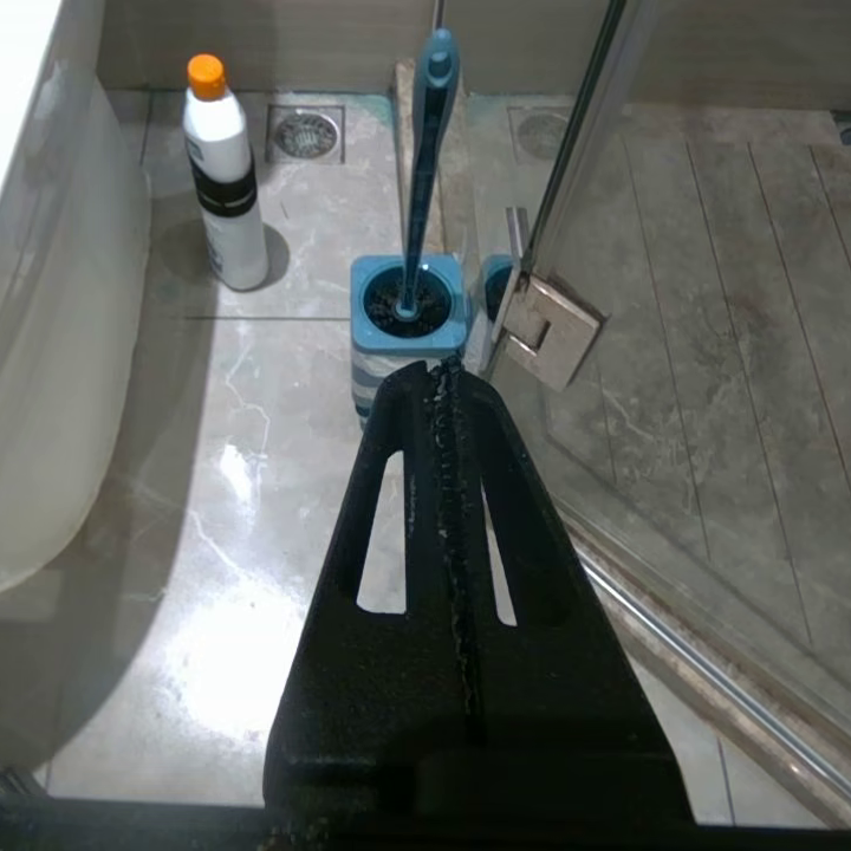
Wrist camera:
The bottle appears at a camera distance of 26.1 inches.
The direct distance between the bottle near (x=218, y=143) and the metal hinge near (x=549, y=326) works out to 14.0 inches.
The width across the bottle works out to 2.2 inches.
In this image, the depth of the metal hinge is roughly 19.1 inches.
